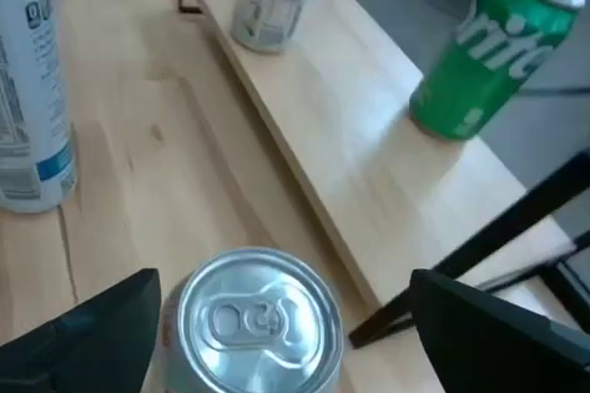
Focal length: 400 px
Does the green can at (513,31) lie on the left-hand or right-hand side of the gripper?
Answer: Right.
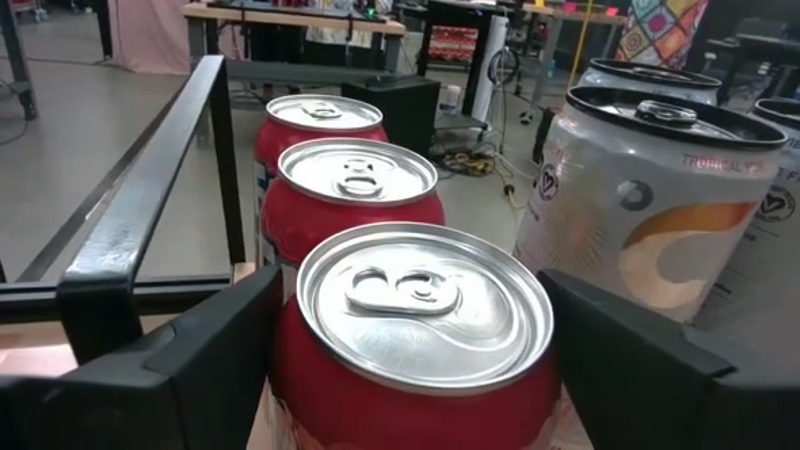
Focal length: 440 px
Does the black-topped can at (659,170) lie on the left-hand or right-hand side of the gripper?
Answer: Right.
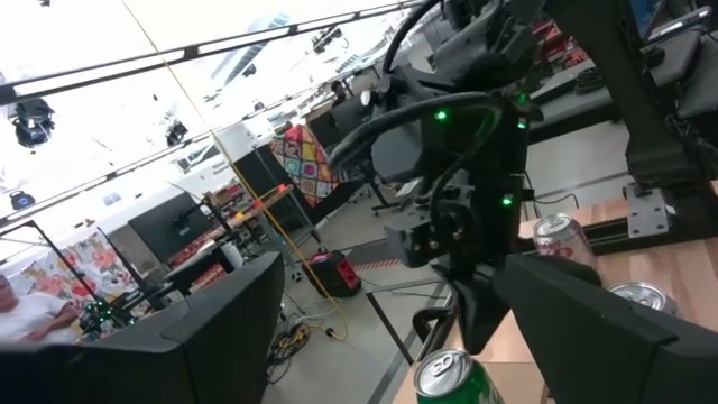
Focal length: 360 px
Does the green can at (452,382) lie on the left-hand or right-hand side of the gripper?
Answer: Right.
